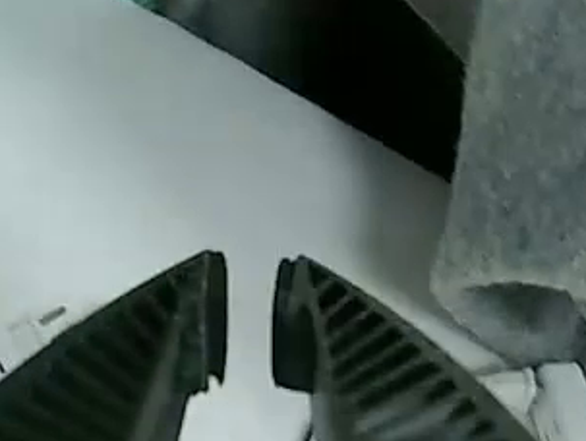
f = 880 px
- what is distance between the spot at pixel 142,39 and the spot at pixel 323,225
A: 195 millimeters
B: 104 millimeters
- A
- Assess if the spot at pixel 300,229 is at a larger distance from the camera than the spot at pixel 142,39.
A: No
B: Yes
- A
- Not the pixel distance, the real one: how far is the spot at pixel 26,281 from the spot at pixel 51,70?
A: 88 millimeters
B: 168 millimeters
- B
